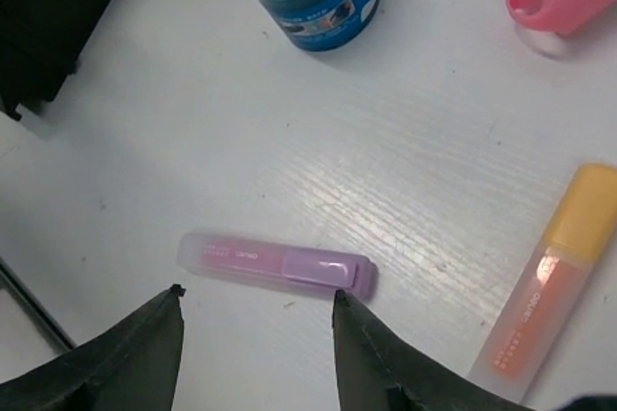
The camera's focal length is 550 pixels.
Could you figure out which of the lilac stick and the table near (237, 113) is farther away?
=> the table
Let's figure out how wide the lilac stick is. Report lengths in centimeters.
=> ~2.6 cm
